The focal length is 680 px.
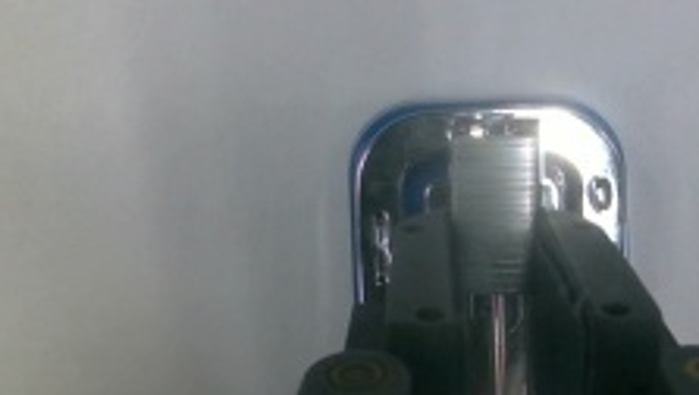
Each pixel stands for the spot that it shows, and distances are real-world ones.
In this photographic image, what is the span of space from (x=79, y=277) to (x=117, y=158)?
0.093 feet

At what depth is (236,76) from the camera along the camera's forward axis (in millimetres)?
157

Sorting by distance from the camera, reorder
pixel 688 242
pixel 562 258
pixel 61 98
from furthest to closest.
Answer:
pixel 61 98 > pixel 688 242 > pixel 562 258

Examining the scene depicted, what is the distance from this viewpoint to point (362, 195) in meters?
0.137

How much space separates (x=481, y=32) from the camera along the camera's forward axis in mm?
149

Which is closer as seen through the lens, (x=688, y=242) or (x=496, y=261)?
(x=496, y=261)

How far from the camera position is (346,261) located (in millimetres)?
152

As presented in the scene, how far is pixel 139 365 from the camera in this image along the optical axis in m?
0.159

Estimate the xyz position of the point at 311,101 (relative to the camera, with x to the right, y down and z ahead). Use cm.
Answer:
(-0.8, -2.1, 15.4)

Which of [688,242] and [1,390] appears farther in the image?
[1,390]

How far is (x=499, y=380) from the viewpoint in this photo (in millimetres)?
103

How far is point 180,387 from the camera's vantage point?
15.8cm

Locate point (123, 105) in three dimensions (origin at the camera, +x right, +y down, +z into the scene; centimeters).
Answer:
(-5.0, -2.1, 16.1)

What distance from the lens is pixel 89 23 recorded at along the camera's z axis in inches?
6.40

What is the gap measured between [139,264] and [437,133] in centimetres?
7.5

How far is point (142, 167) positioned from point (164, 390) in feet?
0.166

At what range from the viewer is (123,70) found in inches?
6.34

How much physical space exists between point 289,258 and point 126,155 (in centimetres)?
4.4

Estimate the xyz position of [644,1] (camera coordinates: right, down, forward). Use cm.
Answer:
(6.5, -4.3, 14.4)

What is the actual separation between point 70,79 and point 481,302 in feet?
0.360

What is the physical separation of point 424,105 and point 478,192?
5.2 centimetres

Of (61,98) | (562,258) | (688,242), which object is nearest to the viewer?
(562,258)
